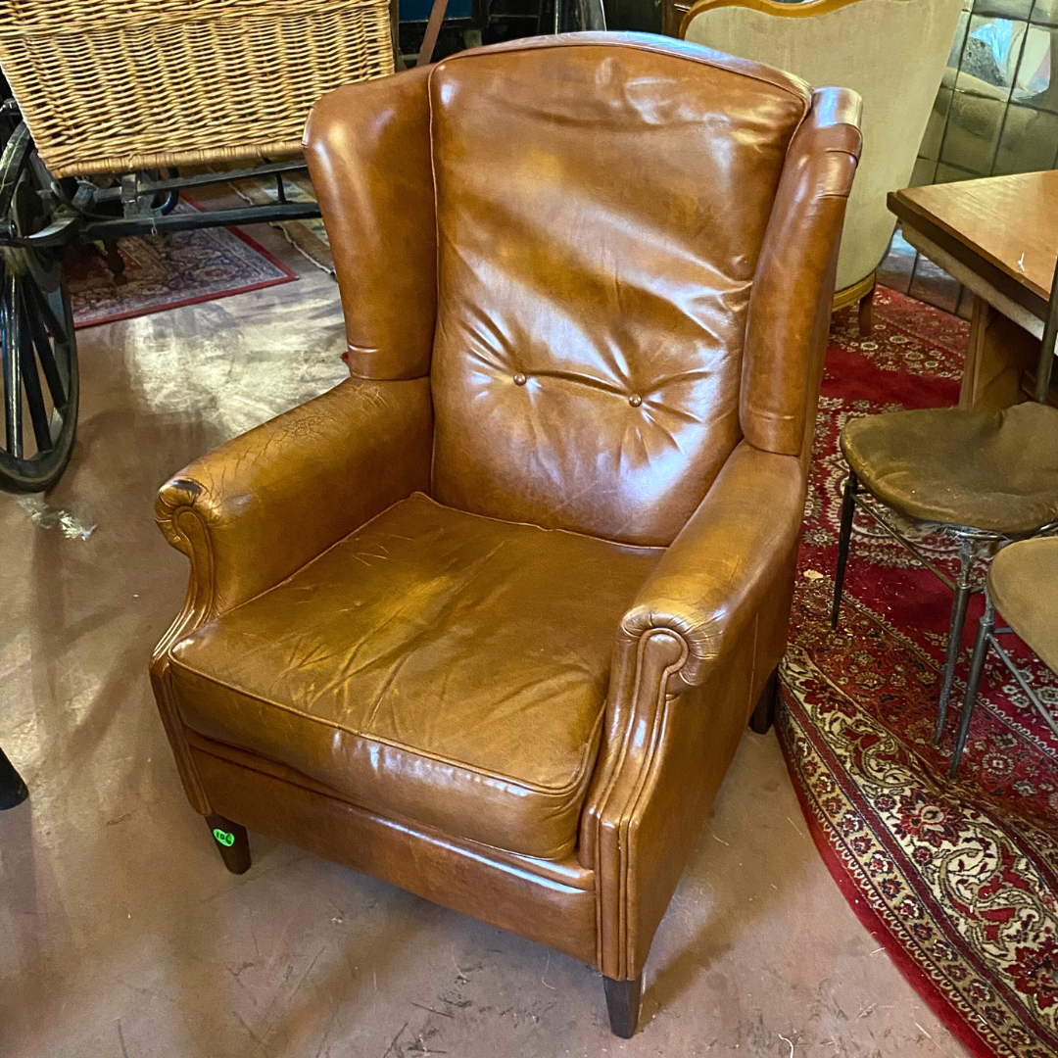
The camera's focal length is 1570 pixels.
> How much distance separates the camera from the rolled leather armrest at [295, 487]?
6.4 ft
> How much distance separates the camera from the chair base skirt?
6.0 ft
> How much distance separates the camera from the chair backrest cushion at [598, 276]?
6.6 ft
